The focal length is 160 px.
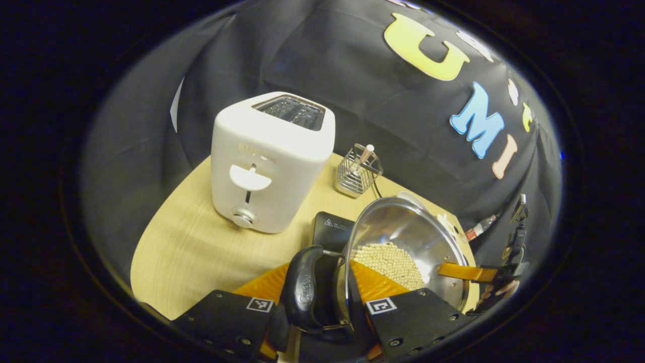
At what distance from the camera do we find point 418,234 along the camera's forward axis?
24.1cm

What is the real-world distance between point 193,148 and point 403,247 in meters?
0.796

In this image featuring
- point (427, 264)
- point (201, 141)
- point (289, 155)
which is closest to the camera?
point (289, 155)

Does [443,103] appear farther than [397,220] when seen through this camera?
Yes

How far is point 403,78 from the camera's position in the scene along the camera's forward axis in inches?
13.91

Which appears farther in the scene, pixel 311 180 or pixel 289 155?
pixel 311 180

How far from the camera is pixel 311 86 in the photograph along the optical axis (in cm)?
40.3

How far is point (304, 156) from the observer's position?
0.134 metres

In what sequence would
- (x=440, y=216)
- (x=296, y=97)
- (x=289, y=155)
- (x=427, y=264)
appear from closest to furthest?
(x=289, y=155)
(x=427, y=264)
(x=296, y=97)
(x=440, y=216)

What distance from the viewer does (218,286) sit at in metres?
0.131

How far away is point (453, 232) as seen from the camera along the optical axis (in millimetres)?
530

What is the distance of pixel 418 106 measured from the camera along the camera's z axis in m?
0.416

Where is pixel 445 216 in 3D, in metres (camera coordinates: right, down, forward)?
(0.595, 0.172, 0.593)

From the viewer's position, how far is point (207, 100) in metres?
0.374

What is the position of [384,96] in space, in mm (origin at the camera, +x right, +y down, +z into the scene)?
(197, -320, 410)

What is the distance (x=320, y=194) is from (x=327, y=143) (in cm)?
21.2

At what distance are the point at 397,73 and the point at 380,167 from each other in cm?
36.0

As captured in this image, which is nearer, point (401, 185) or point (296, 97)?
point (296, 97)

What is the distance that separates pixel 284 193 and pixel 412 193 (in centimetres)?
63.9

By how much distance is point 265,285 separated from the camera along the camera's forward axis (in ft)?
0.269

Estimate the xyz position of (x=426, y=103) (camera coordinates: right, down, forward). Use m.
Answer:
(0.361, -0.320, 0.403)

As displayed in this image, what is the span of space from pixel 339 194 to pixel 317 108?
0.227 m

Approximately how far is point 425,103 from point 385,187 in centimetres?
37.7
